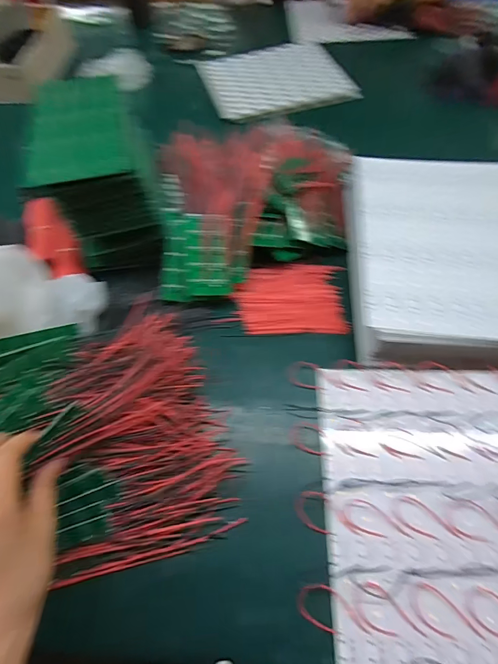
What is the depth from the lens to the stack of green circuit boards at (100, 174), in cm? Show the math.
Edges: (94, 77), (94, 272)
Actual size across the view ≈ 24.2 cm
Apparent size = 272 − 77 = 195 px
Focal length ≈ 360 px
Distance from the camera = focal length × actual size / apparent size = 360 × 24.2 / 195 = 44.7 cm
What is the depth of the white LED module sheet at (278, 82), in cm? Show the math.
Edges: (207, 93), (342, 68)
Actual size across the view ≈ 26.3 cm
Apparent size = √((342 − 207)² + (93 − 68)²) = 137 px
Distance from the camera = focal length × actual size / apparent size = 360 × 26.3 / 137 = 69.1 cm
